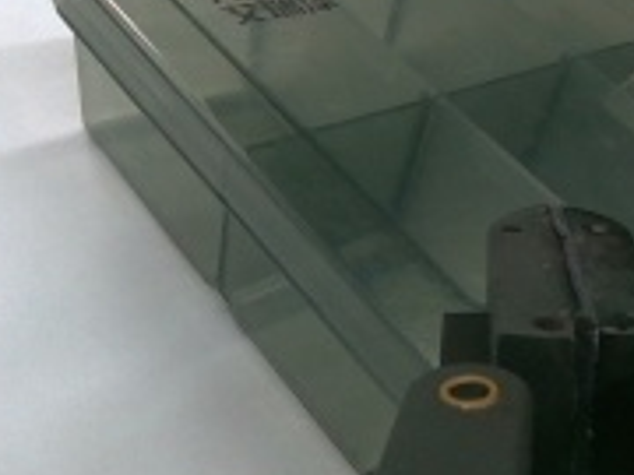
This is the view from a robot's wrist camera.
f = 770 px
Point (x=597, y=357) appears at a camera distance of 8 cm.
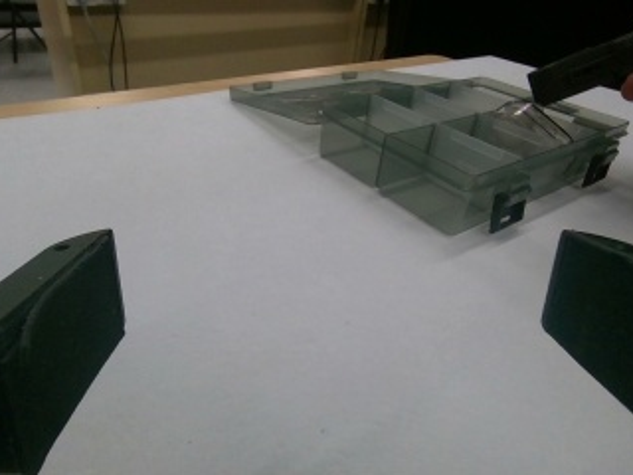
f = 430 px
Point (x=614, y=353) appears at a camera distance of 8 cm.
